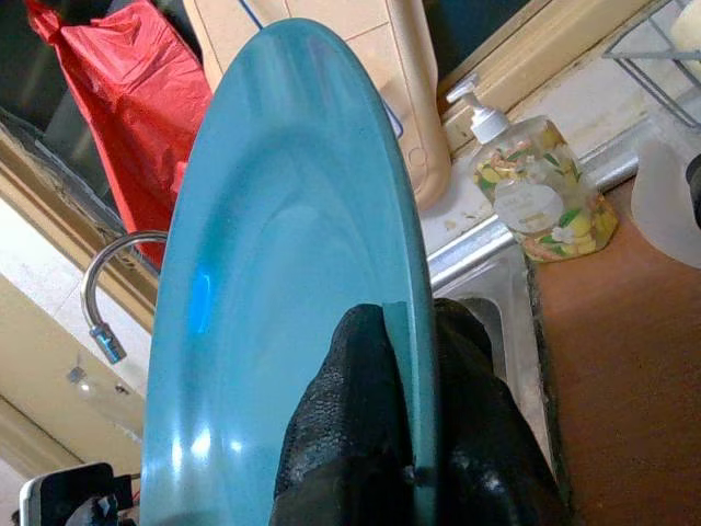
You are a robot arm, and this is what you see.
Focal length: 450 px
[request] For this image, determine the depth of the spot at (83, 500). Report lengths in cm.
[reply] 27.5 cm from the camera.
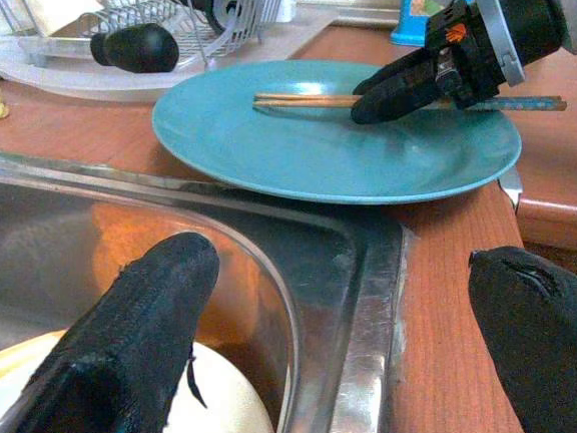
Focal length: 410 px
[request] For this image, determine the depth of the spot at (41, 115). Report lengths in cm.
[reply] 36.5 cm from the camera.
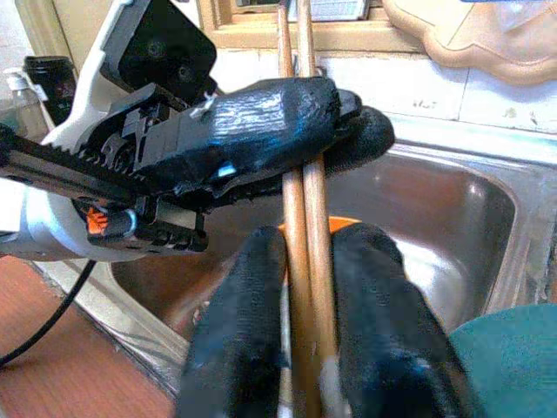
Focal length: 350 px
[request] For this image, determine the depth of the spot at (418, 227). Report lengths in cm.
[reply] 47.9 cm from the camera.
